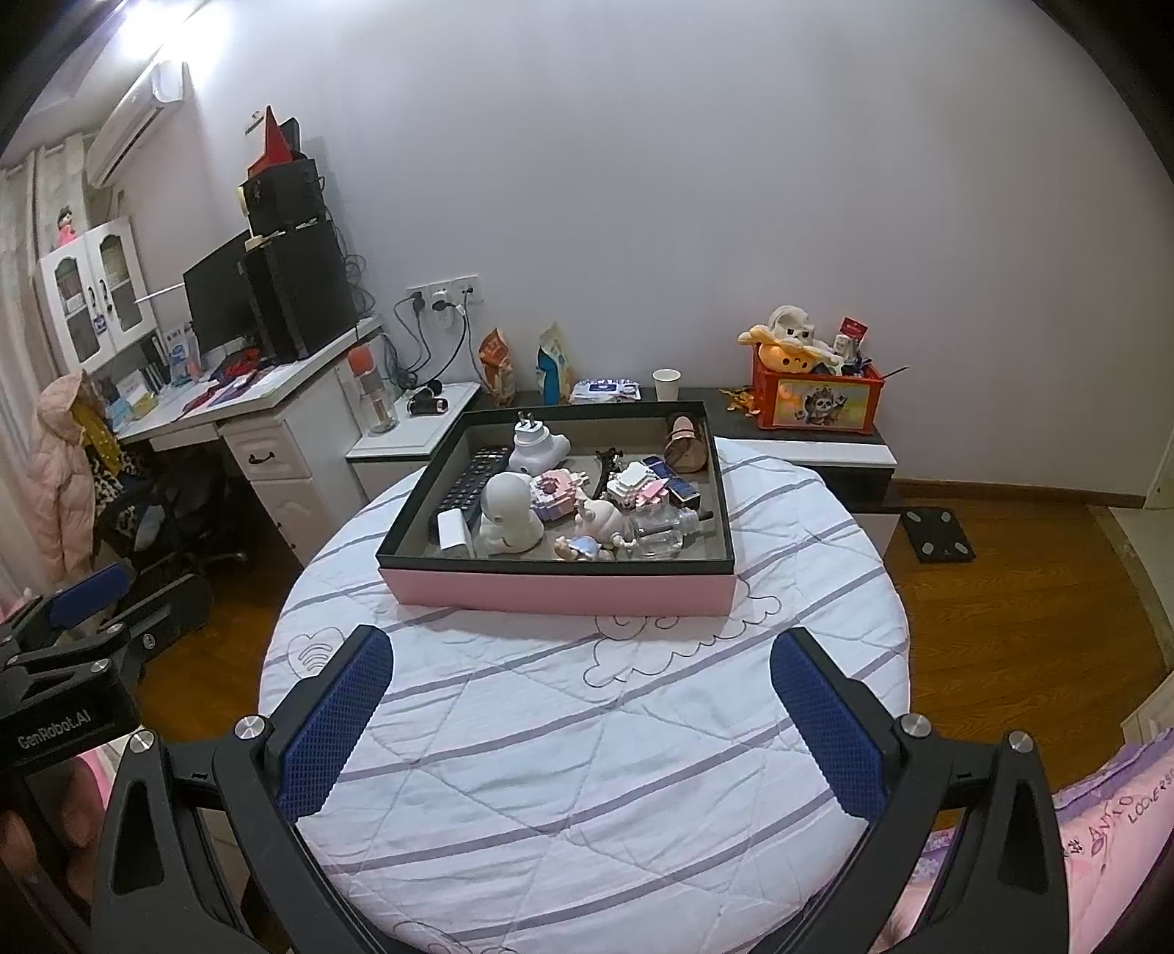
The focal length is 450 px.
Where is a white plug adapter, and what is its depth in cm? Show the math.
Position in the image: (536, 445)
Opposite edges: (513, 442), (565, 457)
Apparent size = √((565 − 513)² + (457 − 442)²) = 54 px
Real size ≈ 5.9 cm
Distance = focal length × real size ÷ apparent size = 450 × 5.9 ÷ 54 = 49.2 cm
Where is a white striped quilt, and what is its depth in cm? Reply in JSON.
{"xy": [588, 734], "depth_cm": 26.7}
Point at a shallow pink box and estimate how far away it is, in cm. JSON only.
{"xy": [558, 593], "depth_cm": 33.1}
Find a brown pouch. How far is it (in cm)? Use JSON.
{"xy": [688, 445], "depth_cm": 43.9}
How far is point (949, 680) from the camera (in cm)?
82.1
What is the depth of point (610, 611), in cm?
33.8
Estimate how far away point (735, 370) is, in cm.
123.0
